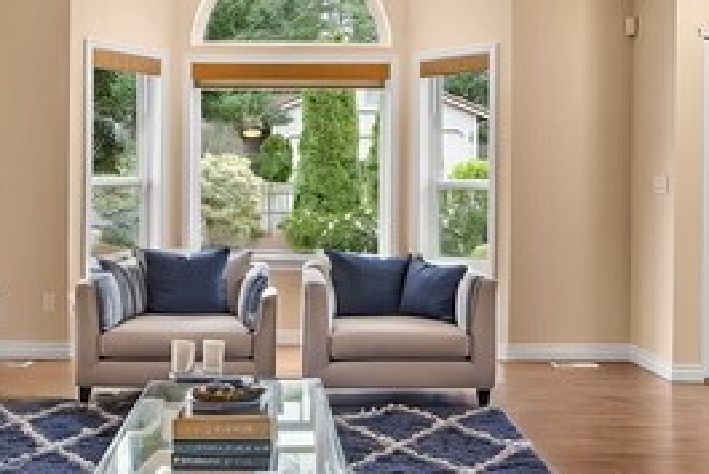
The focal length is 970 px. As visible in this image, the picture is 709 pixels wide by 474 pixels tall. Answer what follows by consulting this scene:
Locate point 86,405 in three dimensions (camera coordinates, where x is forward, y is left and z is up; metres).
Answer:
(5.07, 1.41, -0.88)

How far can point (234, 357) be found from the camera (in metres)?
5.11

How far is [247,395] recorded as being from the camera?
134 inches

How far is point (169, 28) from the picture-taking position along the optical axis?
6733 millimetres

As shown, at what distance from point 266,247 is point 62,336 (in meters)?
1.58

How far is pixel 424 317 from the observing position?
5.54 metres

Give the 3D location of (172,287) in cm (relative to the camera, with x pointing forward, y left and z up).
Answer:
(550, 105, -29)

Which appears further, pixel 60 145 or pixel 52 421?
pixel 60 145

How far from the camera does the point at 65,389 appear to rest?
550 centimetres

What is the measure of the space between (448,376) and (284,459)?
2.29m

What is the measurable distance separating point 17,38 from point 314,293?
280 centimetres

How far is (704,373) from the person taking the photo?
20.2 feet

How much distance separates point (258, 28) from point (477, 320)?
9.43ft

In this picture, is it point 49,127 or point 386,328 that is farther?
point 49,127

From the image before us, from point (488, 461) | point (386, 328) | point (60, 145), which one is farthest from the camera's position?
point (60, 145)

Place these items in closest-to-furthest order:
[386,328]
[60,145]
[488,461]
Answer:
[488,461], [386,328], [60,145]

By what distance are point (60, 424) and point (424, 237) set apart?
3.09m

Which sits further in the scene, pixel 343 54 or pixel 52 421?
pixel 343 54

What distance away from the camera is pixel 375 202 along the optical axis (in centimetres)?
708

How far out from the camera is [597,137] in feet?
21.8

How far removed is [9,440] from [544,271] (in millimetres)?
3691

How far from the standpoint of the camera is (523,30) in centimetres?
652

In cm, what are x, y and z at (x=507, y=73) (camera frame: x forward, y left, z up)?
(652, -101, 110)
